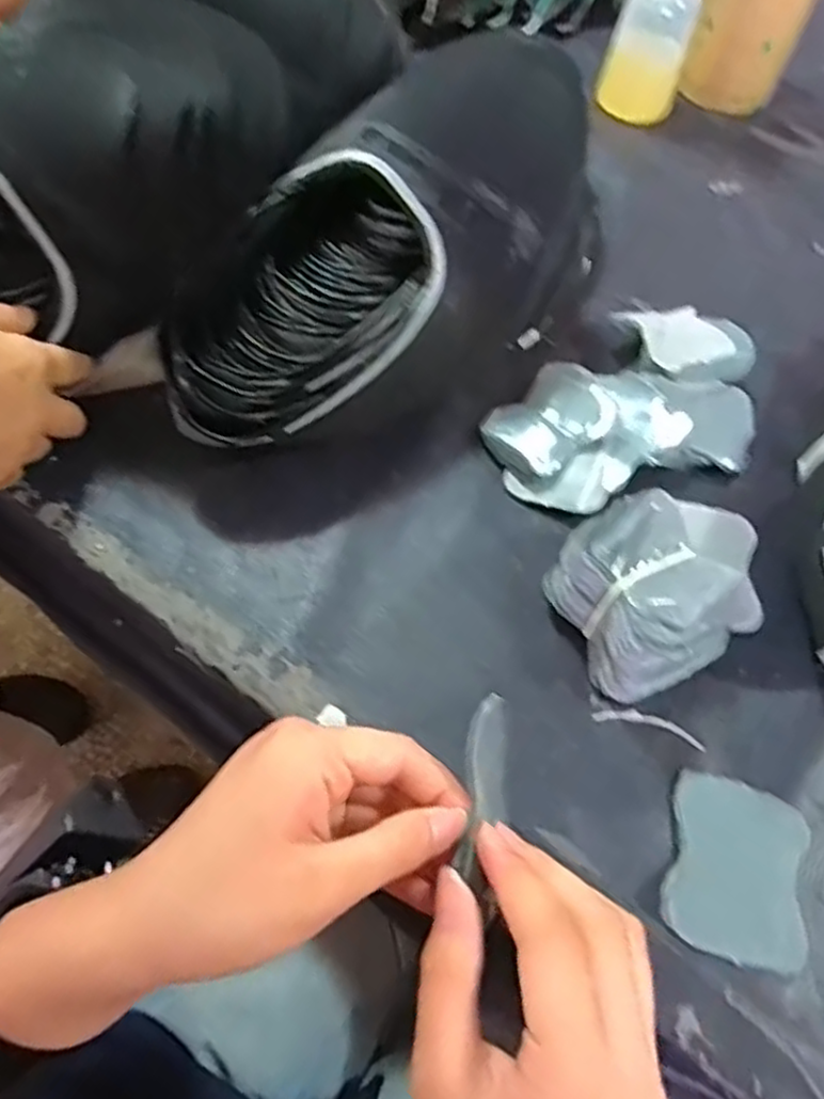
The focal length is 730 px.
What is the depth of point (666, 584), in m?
0.335
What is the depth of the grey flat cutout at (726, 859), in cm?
34.6
